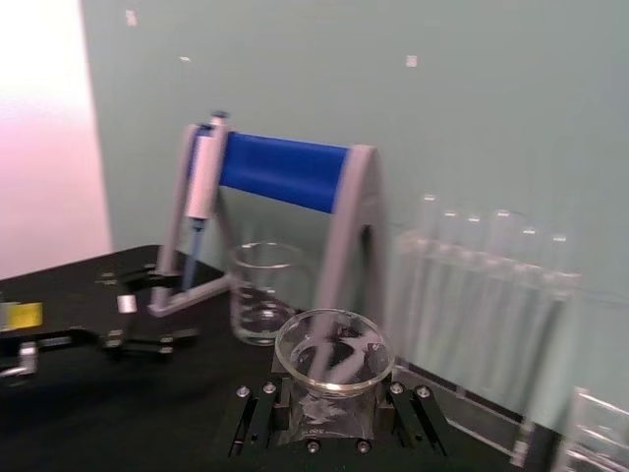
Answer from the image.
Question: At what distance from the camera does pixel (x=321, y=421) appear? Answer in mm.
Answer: 140 mm

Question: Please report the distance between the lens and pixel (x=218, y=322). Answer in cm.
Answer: 56.2 cm

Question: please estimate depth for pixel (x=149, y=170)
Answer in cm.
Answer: 82.8 cm

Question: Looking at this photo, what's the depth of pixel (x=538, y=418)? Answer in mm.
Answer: 409 mm

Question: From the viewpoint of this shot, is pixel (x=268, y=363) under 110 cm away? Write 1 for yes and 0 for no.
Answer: 1

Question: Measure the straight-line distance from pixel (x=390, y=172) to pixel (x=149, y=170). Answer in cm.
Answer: 57.7 cm

